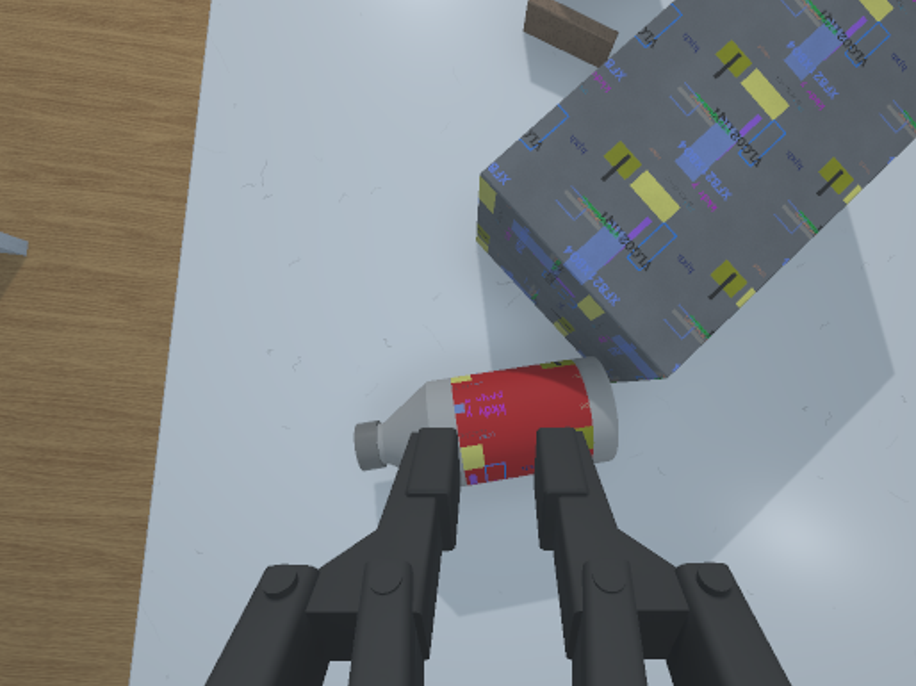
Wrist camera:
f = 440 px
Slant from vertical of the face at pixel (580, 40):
0 deg
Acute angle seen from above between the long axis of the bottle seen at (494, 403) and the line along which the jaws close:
9 deg
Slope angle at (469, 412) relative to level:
21 deg
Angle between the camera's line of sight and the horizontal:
83 deg
